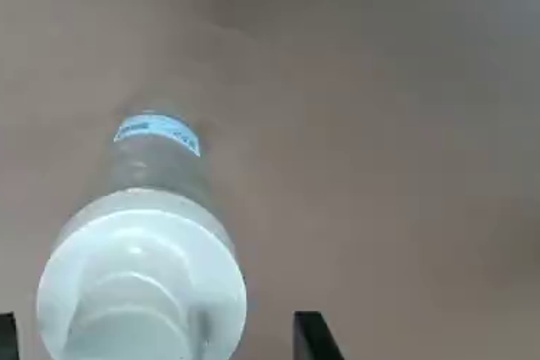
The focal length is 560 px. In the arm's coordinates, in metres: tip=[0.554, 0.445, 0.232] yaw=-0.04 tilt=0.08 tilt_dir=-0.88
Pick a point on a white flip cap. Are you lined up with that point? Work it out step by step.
White flip cap: at (143, 311)
Going straight down, the gripper lands at: (159, 324)
Offset right in the image ~ -0.003 m
Offset up in the image ~ 0.021 m
Image right, in the arm's axes = (cos(yaw), sin(yaw)) = (cos(-0.04), sin(-0.04)) = (0.999, -0.040)
Image up, in the arm's axes = (-sin(yaw), cos(yaw)) = (0.040, 0.999)
Move = offset right * image right + offset up * image up = -0.003 * (0.999, -0.040) + 0.021 * (0.040, 0.999) = (-0.002, 0.021) m
New position = tip + move = (0.554, 0.445) + (-0.002, 0.021) = (0.552, 0.466) m
Distance to move = sqrt((-0.002)**2 + 0.021**2) = 0.021 m
Lined up (within 0.02 m)? 0.021 >= 0.02, so no
